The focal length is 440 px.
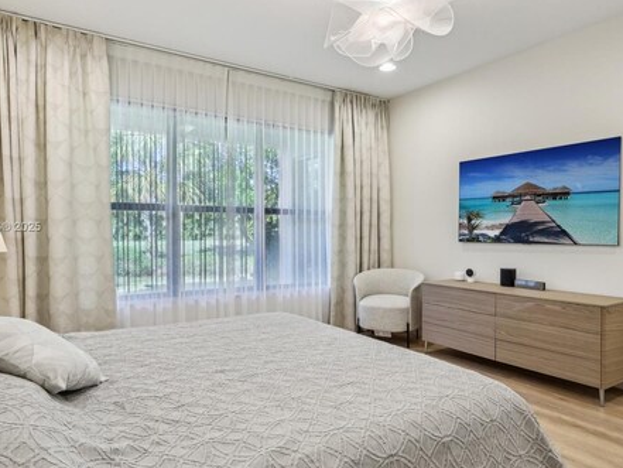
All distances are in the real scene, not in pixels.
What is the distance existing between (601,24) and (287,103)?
2.71m

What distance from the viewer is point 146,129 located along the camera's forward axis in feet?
12.1

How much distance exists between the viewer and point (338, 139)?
469cm

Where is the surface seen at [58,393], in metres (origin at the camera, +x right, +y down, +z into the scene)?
(-0.81, 0.51, 1.41)

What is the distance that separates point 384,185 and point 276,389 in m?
3.80

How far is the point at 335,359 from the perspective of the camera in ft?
6.06

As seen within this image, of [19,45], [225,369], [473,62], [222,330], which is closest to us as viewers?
[225,369]

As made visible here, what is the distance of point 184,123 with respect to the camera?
3.87 m

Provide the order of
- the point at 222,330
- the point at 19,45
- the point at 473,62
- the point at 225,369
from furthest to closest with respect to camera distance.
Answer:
the point at 473,62 → the point at 19,45 → the point at 222,330 → the point at 225,369

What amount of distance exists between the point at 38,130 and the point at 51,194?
1.61 ft

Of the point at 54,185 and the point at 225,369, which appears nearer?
the point at 225,369

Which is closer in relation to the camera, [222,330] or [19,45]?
[222,330]

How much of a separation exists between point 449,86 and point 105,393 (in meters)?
4.12

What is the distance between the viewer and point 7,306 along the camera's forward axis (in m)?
3.07

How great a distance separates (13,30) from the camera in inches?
123

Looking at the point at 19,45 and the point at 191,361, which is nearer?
the point at 191,361

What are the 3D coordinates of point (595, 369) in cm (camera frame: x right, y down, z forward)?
(187, 89, 288)

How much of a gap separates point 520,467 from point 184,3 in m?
3.14

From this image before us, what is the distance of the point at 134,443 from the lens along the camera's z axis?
1.11 metres

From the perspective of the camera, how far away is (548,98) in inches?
141

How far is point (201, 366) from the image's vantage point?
1.77 meters

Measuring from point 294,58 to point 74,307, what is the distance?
2.74m

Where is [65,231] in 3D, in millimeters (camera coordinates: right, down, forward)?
(-1836, -24, 3264)
